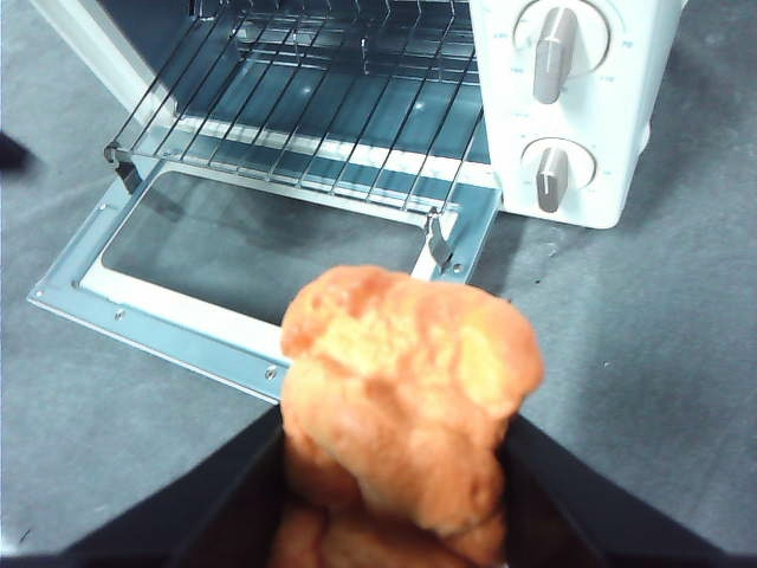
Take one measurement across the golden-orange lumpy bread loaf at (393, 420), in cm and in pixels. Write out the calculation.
Real size ≈ 4.3 cm
Opposite edges: (282, 414), (506, 427)
Size in pixels = √((506 - 282)² + (427 - 414)²) = 224 px
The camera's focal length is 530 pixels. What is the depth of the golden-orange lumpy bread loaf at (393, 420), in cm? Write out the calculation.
Distance from the camera = focal length × real size / size in pixels = 530 × 4.3 / 224 = 10.2 cm
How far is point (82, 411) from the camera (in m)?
0.371
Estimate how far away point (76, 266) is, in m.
0.386
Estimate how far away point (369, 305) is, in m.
0.103
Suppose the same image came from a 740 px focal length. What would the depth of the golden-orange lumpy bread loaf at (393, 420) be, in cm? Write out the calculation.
Distance from the camera = focal length × real size / size in pixels = 740 × 4.3 / 224 = 14.2 cm
